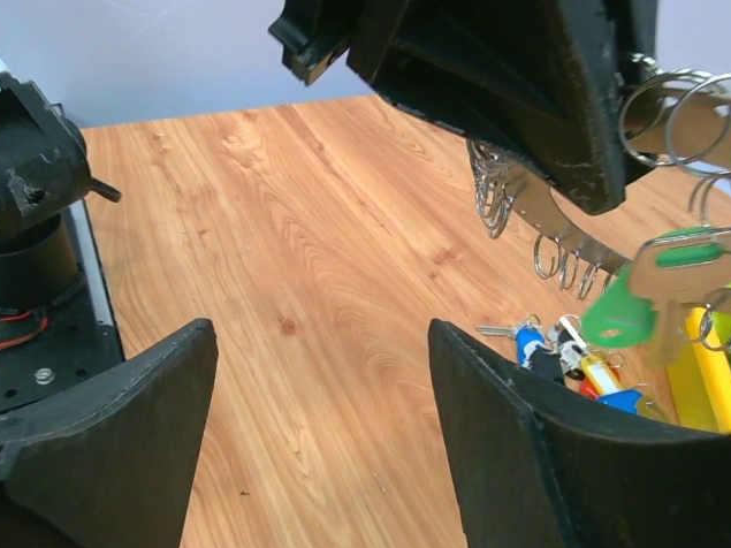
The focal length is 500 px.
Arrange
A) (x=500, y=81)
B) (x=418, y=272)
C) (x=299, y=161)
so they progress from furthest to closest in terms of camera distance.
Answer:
(x=299, y=161)
(x=418, y=272)
(x=500, y=81)

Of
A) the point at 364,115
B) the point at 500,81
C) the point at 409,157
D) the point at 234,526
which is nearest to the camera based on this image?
the point at 500,81

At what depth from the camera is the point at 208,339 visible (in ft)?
0.433

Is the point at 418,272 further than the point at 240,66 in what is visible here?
No

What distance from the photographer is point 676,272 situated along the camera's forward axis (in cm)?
13.0

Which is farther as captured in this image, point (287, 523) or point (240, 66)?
point (240, 66)

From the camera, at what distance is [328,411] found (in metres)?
0.325

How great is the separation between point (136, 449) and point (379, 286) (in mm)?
342

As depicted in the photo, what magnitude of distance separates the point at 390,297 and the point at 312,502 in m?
0.179

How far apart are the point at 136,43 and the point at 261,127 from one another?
16.6 cm

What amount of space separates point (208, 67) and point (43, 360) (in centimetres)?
42.5

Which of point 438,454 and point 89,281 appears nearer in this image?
point 438,454

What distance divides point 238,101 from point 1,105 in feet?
1.336

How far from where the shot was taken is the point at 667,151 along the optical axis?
128 mm

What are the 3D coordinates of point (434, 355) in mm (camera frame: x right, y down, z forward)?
(19, 23, 142)

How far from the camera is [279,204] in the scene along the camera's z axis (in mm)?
480

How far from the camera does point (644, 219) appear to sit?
56.6 centimetres

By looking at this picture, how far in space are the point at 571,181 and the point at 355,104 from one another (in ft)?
1.839

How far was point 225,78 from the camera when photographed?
0.613m

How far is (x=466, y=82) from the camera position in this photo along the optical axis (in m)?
0.143

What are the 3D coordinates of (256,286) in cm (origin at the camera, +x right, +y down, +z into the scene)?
(-8.9, 1.0, 39.6)

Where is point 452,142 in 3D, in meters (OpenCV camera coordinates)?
(0.108, -0.165, 0.628)

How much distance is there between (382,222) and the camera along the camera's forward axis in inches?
19.03
